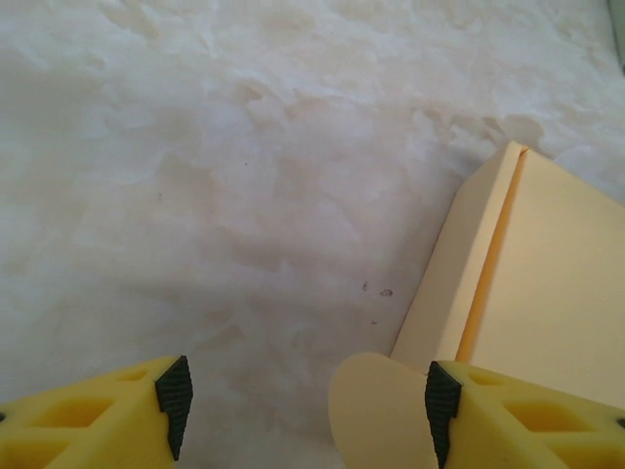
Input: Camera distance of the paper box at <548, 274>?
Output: approximately 5.0 in
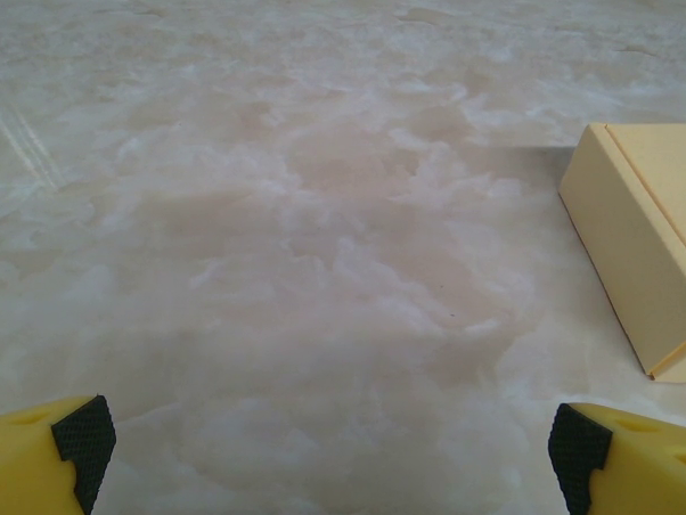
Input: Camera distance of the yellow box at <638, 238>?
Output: approximately 6.7 in
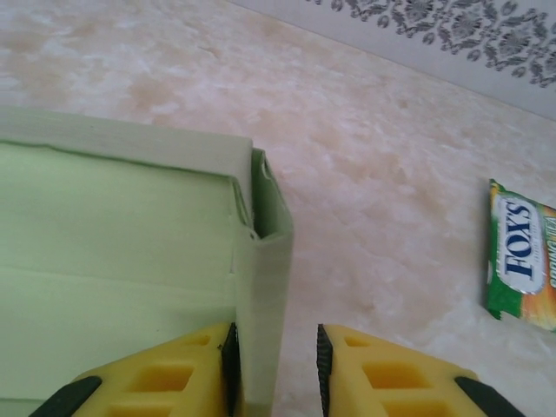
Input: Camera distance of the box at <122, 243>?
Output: approximately 3.9 in
